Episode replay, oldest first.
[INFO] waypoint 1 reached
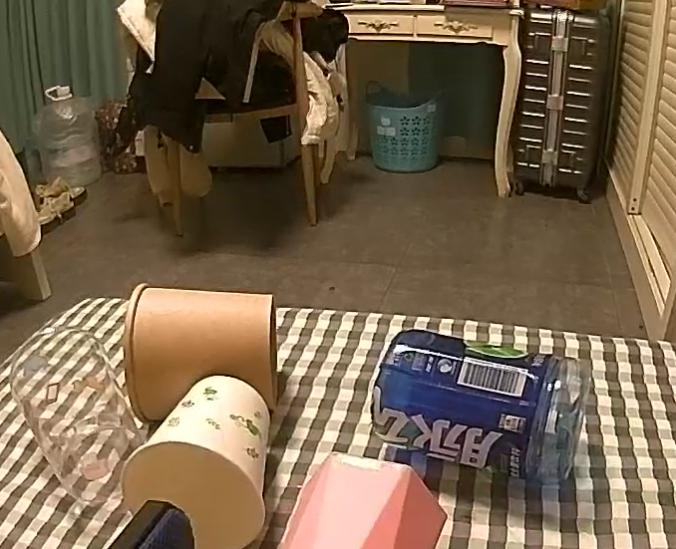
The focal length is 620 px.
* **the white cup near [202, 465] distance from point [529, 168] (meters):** 2.11
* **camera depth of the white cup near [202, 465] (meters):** 0.27
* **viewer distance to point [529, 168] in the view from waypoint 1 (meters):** 2.17
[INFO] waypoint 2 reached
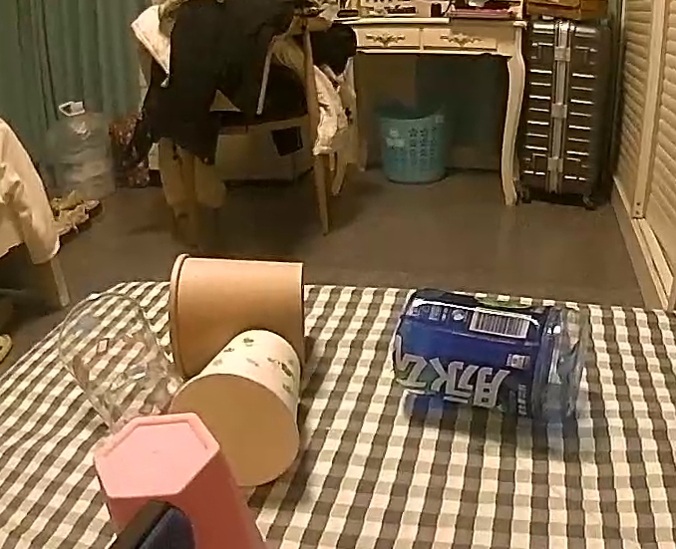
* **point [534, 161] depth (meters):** 2.20
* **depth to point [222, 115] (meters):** 1.76
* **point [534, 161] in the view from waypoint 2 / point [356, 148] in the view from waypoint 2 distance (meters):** 0.83
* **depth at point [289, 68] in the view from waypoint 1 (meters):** 1.77
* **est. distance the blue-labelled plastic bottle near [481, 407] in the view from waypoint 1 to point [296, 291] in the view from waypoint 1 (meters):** 1.35
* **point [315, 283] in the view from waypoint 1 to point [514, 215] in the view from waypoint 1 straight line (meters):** 0.81
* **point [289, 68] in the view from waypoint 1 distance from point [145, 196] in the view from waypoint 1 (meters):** 0.94
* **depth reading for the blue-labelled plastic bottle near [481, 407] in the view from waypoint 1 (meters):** 0.29
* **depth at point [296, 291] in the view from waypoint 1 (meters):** 1.63
